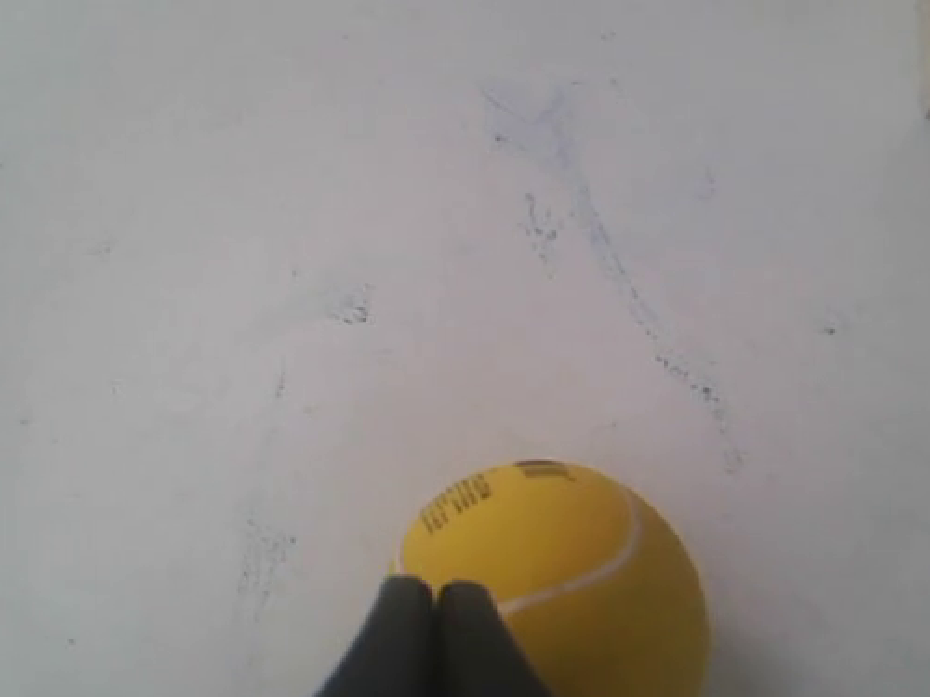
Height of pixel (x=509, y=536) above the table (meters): 0.05
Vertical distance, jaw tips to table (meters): 0.08
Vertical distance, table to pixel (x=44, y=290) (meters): 0.00
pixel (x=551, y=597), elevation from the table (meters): 0.06
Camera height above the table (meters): 0.20
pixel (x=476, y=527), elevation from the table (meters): 0.05
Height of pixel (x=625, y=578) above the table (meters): 0.05
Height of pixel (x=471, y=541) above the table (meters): 0.05
